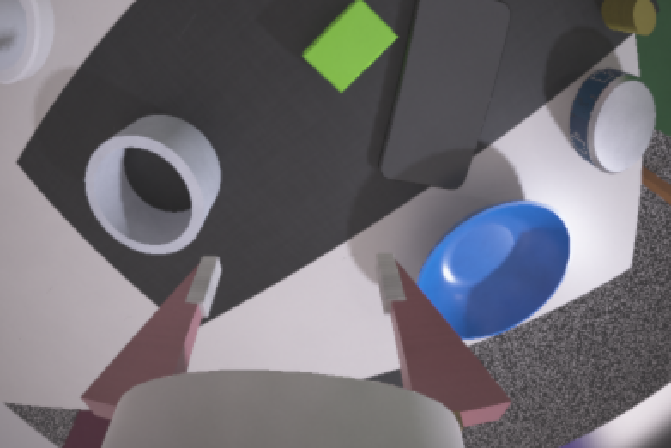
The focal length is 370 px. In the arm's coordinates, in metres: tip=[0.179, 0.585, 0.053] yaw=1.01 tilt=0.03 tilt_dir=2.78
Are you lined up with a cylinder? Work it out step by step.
Cylinder: at (628, 14)
Spot straight below the gripper: (305, 145)
Gap right in the image ≈ 0.244 m
Gap up in the image ≈ 0.114 m
Image right, in the arm's axes = (cos(yaw), sin(yaw)) = (cos(1.01), sin(1.01)) = (0.532, 0.847)
Image up, in the arm's axes = (-sin(yaw), cos(yaw)) = (-0.847, 0.532)
Move = gap right × image right + gap up × image up = 0.244 × (0.532, 0.847) + 0.114 × (-0.847, 0.532) = (0.033, 0.267) m
New position = tip + move = (0.179, 0.585) + (0.033, 0.267) = (0.212, 0.852) m
Distance to move = √(0.033² + 0.267²) = 0.269 m
Lined up (within 0.02 m)? 0.269 ≥ 0.02, so no
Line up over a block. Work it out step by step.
Block: at (349, 45)
Spot straight below the gripper: (305, 145)
Gap right in the image ≈ 0.031 m
Gap up in the image ≈ 0.074 m
Image right, in the arm's axes = (cos(yaw), sin(yaw)) = (cos(1.01), sin(1.01)) = (0.532, 0.847)
Image up, in the arm's axes = (-sin(yaw), cos(yaw)) = (-0.847, 0.532)
Move = gap right × image right + gap up × image up = 0.031 × (0.532, 0.847) + 0.074 × (-0.847, 0.532) = (-0.046, 0.066) m
New position = tip + move = (0.179, 0.585) + (-0.046, 0.066) = (0.133, 0.651) m
Distance to move = √((-0.046)² + 0.066²) = 0.080 m
Lined up already (within 0.02 m)? 0.080 ≥ 0.02, so no
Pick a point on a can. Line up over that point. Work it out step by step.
Can: at (611, 119)
Spot straight below the gripper: (305, 145)
Gap right in the image ≈ 0.236 m
Gap up in the image ≈ 0.032 m
Image right, in the arm's axes = (cos(yaw), sin(yaw)) = (cos(1.01), sin(1.01)) = (0.532, 0.847)
Image up, in the arm's axes = (-sin(yaw), cos(yaw)) = (-0.847, 0.532)
Move = gap right × image right + gap up × image up = 0.236 × (0.532, 0.847) + 0.032 × (-0.847, 0.532) = (0.098, 0.217) m
New position = tip + move = (0.179, 0.585) + (0.098, 0.217) = (0.277, 0.802) m
Distance to move = √(0.098² + 0.217²) = 0.238 m
Lined up already (within 0.02 m)? 0.238 ≥ 0.02, so no
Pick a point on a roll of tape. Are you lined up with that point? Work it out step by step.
Roll of tape: at (131, 208)
Spot straight below the gripper: (305, 145)
Gap right in the image ≈ -0.142 m
Gap up in the image ≈ -0.039 m
Image right, in the arm's axes = (cos(yaw), sin(yaw)) = (cos(1.01), sin(1.01)) = (0.532, 0.847)
Image up, in the arm's axes = (-sin(yaw), cos(yaw)) = (-0.847, 0.532)
Move = gap right × image right + gap up × image up = -0.142 × (0.532, 0.847) + (-0.039) × (-0.847, 0.532) = (-0.043, -0.141) m
New position = tip + move = (0.179, 0.585) + (-0.043, -0.141) = (0.136, 0.444) m
Distance to move = √((-0.043)² + (-0.141)²) = 0.147 m
Lined up (within 0.02 m)? 0.147 ≥ 0.02, so no
